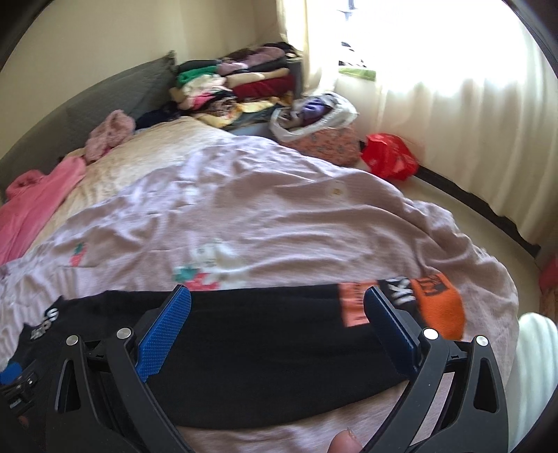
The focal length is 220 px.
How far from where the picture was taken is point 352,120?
3.887 ft

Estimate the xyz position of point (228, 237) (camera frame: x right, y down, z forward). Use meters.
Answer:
(-0.064, 0.011, 0.278)

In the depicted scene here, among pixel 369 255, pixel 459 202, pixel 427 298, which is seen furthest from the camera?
pixel 459 202

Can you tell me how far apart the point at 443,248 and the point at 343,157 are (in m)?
1.22

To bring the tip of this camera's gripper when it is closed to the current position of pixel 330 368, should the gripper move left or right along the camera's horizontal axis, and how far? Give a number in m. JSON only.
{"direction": "right", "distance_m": 0.042}

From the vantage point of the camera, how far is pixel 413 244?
22.4 centimetres

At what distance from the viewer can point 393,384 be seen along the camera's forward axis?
12.4 centimetres

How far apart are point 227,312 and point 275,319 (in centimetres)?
4.7

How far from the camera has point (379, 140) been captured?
110.6cm

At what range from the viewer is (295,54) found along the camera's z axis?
4.576 feet

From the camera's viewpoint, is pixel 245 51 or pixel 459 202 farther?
pixel 245 51

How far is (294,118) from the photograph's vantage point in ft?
3.99

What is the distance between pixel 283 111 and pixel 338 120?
1.366 feet

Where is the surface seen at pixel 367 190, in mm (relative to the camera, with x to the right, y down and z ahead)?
(128, -54, 282)

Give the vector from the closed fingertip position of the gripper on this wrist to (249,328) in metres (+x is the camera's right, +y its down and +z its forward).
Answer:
(-0.026, 0.054, 0.050)

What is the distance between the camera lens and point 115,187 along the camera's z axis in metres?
0.53

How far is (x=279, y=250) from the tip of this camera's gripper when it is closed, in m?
0.12

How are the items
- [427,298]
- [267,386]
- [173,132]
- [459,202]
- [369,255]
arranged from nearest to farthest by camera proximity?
[267,386], [427,298], [369,255], [173,132], [459,202]

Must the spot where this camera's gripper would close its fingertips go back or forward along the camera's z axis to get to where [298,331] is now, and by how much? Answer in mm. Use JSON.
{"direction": "forward", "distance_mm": 46}

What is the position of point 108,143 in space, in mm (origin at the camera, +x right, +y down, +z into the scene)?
(-1161, -588, 1042)

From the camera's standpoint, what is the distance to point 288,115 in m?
1.29

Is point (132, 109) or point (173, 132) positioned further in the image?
point (132, 109)

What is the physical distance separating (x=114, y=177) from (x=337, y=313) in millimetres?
816

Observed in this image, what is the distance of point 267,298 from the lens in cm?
20.1

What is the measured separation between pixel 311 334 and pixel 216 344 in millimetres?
85

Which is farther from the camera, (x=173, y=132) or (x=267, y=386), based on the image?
(x=173, y=132)

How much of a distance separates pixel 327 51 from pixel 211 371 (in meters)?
1.76
